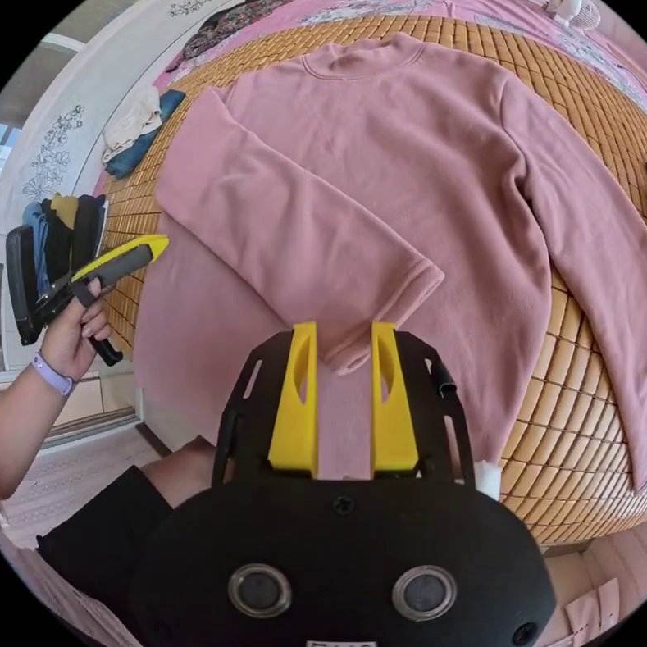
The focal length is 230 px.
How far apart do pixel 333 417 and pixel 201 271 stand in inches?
8.76

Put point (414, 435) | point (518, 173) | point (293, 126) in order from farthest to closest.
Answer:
point (293, 126) → point (518, 173) → point (414, 435)

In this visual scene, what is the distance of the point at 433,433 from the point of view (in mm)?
62

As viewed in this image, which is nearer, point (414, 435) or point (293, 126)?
point (414, 435)

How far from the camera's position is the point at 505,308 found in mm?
139

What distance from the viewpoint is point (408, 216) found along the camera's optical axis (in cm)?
17.0

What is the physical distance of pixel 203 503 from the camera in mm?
43

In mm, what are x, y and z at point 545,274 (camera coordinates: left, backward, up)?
(-171, -122, 39)

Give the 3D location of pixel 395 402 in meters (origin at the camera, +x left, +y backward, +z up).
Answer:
(-0.024, -0.073, -0.027)

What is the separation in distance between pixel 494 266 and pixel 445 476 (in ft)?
0.528

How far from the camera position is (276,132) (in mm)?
222

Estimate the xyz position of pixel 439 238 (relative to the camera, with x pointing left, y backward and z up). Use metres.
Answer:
(-0.091, -0.161, 0.069)

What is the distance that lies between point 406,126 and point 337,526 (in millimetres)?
291

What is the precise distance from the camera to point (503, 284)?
5.50 inches

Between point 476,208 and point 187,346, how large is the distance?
1.098 ft

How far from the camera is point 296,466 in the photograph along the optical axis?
0.058 m

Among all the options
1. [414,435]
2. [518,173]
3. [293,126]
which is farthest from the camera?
[293,126]

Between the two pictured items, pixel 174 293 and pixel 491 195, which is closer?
pixel 491 195

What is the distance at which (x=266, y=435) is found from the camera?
0.219 ft

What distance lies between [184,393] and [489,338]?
0.336 m

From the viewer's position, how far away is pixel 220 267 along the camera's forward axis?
0.241 meters

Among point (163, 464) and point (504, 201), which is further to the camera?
point (163, 464)

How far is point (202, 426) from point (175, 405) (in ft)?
0.189
